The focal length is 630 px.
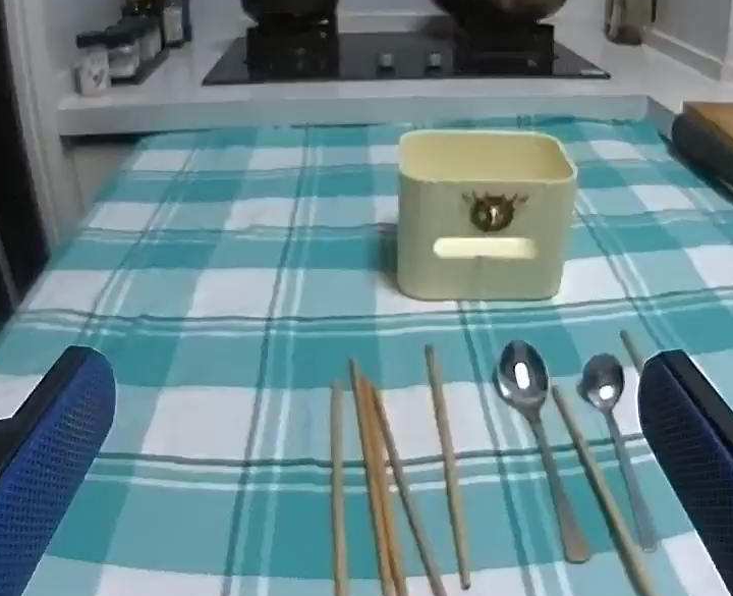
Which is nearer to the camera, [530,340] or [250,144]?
[530,340]

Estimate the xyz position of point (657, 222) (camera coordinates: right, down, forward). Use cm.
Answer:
(35.2, -8.0, 70.1)

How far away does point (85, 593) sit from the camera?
1.056 feet

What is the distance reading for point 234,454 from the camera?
430 millimetres

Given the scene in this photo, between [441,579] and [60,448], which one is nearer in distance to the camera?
[60,448]

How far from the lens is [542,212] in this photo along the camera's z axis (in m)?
0.534

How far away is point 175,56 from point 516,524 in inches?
46.66

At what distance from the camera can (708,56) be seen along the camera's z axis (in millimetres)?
1069

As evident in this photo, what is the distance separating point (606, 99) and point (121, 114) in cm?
81.2

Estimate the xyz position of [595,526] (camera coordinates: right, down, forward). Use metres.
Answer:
(0.143, 0.152, 0.368)

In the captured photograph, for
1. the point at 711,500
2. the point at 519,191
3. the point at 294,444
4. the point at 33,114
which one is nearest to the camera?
the point at 711,500

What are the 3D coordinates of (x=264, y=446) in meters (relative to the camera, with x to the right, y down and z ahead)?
(-0.072, 0.108, 0.438)

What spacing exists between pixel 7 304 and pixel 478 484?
3.314 feet

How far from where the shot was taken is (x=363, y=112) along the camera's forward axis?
96.5cm

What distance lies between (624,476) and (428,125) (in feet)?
2.305

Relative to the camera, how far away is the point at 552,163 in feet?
1.974

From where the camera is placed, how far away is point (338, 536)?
372 mm

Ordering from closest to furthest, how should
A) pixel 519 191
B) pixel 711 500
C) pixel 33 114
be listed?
pixel 711 500, pixel 519 191, pixel 33 114

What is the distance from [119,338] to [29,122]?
1.859ft

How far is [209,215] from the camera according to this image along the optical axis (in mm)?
733

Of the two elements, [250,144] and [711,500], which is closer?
[711,500]

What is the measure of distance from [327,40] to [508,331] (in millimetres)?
839

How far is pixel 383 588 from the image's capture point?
34.0 cm
